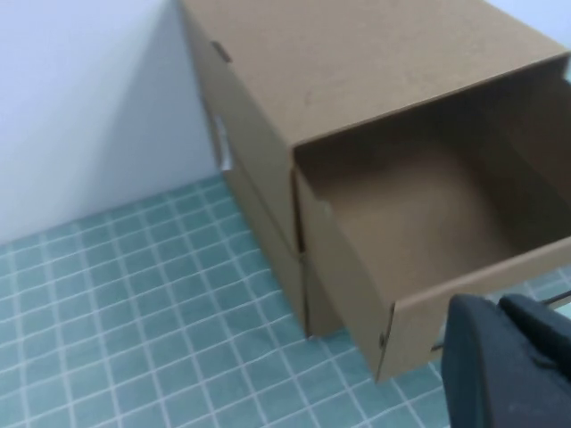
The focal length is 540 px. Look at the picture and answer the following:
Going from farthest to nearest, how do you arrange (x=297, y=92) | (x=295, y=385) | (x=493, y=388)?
(x=295, y=385) → (x=297, y=92) → (x=493, y=388)

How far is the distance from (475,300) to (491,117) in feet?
1.753

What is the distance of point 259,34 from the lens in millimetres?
554

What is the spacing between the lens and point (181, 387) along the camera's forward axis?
0.620 metres

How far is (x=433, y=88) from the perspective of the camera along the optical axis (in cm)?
45.2

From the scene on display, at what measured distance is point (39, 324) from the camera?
708 millimetres

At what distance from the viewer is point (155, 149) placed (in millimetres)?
804

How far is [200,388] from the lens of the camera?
2.022 feet

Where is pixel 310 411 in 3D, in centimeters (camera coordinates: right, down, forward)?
(2.6, 20.5, 58.2)

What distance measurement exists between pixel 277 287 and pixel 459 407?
1.979ft

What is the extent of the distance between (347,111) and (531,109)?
21.3cm

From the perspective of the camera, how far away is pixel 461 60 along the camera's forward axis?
1.565 ft

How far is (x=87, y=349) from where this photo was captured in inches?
26.44

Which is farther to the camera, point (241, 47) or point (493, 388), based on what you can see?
point (241, 47)

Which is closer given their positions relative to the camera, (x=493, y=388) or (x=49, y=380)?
(x=493, y=388)

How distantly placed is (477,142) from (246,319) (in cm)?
34.4

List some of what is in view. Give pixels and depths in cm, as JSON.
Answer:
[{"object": "pale wall", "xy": [81, 107], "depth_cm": 71.5}]

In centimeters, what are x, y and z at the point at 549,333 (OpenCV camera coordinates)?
(4.6, 2.0, 9.7)
